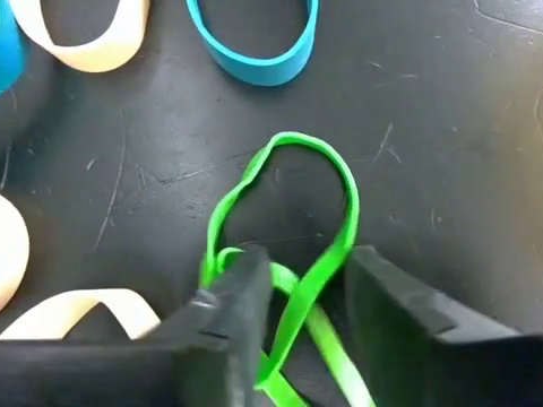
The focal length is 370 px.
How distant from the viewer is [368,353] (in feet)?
0.286

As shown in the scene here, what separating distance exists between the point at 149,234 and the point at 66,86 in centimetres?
5.4

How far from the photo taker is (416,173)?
111mm

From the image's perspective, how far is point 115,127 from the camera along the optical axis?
4.53 inches

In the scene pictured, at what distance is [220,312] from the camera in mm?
66

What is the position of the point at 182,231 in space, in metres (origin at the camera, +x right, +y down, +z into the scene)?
(-0.027, 0.008, 0.112)

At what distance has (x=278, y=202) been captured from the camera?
11.2 centimetres

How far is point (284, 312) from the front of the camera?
106mm

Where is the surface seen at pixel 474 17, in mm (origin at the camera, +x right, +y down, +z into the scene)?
(64, -59, 114)

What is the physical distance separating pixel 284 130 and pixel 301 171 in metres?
0.014

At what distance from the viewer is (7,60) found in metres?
0.104

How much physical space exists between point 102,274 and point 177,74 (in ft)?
0.216

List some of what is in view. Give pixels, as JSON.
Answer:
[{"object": "green rubber band", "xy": [296, 204]}]

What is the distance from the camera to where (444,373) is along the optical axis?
2.21 inches

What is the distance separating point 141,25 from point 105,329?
9.4 cm
